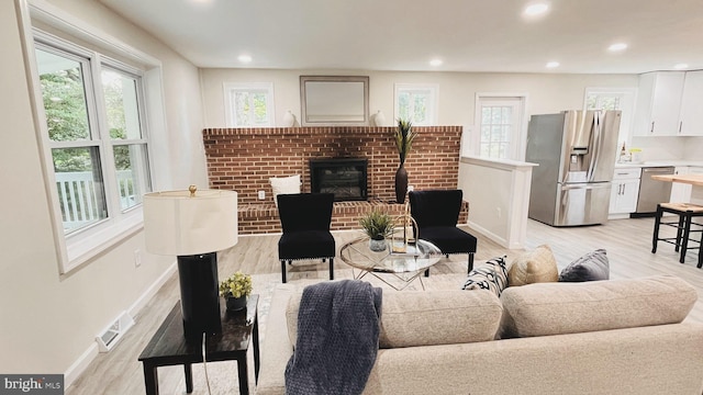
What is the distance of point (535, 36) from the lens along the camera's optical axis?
336 centimetres

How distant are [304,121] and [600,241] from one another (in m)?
4.49

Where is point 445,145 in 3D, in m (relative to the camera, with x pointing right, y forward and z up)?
(1.51, 5.28, 0.84)

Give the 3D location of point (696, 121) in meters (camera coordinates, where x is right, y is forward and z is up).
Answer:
(5.66, 5.39, 1.25)

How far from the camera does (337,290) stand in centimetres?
117

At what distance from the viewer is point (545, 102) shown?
555 centimetres

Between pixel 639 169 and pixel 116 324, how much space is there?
714 centimetres

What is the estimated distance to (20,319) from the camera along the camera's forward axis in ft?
5.15

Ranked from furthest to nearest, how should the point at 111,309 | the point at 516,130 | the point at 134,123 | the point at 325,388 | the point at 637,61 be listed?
1. the point at 516,130
2. the point at 637,61
3. the point at 134,123
4. the point at 111,309
5. the point at 325,388

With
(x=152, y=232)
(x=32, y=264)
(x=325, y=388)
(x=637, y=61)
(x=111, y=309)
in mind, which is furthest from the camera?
(x=637, y=61)

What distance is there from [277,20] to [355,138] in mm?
2483

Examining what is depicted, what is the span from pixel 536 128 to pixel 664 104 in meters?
2.21

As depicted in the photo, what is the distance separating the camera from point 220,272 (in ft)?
11.3

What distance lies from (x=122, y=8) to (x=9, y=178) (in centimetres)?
169

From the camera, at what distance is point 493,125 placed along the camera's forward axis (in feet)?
18.6

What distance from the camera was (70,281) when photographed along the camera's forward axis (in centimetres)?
195

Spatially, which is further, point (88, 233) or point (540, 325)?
point (88, 233)

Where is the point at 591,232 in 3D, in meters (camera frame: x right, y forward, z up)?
(3.53, 4.84, -0.51)

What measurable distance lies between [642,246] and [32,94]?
234 inches

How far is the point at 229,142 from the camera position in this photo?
4.95 m

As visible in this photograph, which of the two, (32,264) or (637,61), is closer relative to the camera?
(32,264)

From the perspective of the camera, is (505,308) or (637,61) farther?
(637,61)

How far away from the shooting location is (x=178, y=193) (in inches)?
57.4
